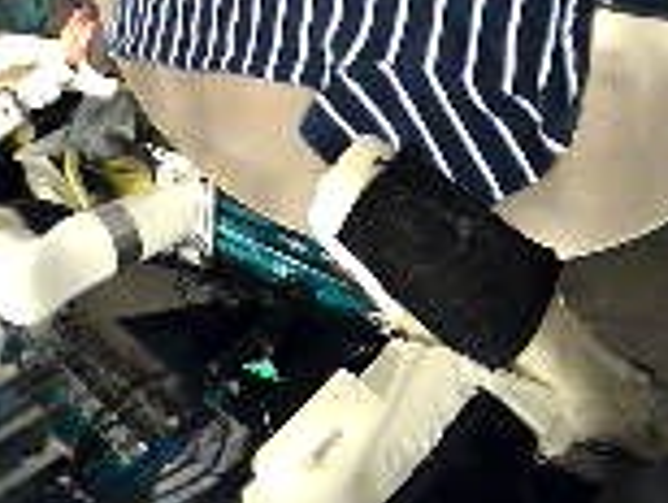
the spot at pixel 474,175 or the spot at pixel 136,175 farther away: The spot at pixel 136,175
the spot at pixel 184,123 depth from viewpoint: 35.1 cm
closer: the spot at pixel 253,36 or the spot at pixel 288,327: The spot at pixel 253,36
